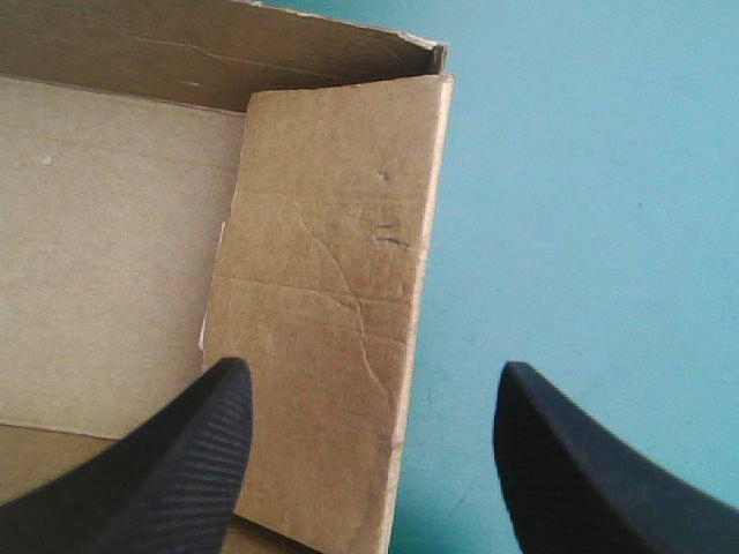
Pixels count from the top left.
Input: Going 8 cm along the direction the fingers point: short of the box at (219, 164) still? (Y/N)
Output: Y
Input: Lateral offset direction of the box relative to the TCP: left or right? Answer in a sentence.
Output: Measured against the claw, the box lies left.
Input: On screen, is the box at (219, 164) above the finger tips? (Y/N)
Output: Y.
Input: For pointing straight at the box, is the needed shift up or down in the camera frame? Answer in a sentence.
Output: For the jaws to point directly at the box, the camera frame direction is up.
